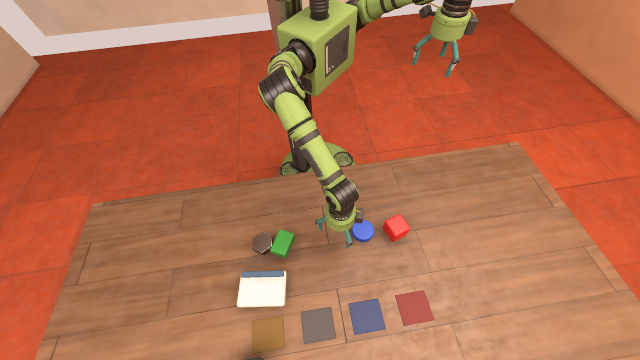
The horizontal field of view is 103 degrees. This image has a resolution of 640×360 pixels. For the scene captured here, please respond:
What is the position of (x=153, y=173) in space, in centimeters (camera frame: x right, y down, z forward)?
(-130.8, -5.1, 202.8)

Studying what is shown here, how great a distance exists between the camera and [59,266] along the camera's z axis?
5.408 ft

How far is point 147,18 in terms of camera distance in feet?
10.690

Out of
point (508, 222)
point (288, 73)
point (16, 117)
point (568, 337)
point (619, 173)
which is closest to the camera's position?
point (288, 73)

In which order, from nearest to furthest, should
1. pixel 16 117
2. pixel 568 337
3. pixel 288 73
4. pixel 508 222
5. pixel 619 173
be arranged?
pixel 288 73
pixel 568 337
pixel 508 222
pixel 619 173
pixel 16 117

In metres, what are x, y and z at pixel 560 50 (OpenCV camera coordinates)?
(2.521, -1.357, 2.706)

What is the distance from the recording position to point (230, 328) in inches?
28.70

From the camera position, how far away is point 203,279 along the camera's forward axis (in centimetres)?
80.4

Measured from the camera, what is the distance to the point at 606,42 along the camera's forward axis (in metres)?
2.309

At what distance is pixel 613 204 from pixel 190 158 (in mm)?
3099

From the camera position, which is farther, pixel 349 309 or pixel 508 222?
pixel 508 222

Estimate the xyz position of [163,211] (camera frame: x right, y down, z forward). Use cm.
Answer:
(-56.9, 11.5, 93.9)

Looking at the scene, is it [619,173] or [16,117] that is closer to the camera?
[619,173]

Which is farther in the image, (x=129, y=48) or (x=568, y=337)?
(x=129, y=48)

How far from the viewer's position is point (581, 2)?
2.455 m

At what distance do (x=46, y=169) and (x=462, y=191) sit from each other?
2959 millimetres

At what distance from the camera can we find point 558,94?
2.383 metres

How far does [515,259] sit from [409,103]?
1848mm

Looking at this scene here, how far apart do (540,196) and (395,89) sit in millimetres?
1822

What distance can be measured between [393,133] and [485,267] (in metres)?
1.538

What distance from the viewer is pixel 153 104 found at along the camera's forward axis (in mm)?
2477

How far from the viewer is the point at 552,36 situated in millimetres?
2765

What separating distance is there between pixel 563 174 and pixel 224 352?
2.443 m
